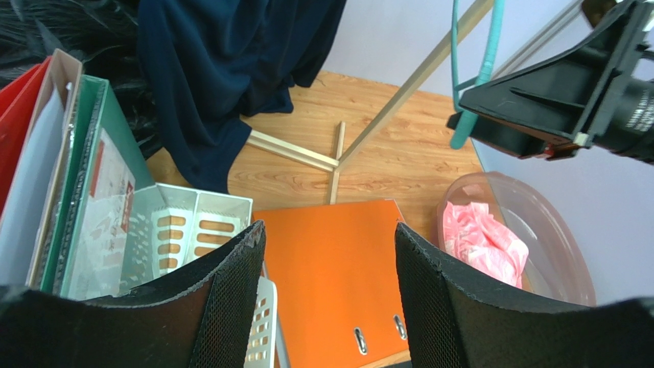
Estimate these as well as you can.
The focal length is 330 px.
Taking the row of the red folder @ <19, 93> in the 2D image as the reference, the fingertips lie below it.
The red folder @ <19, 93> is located 26.7 centimeters from the end effector's fingertips.
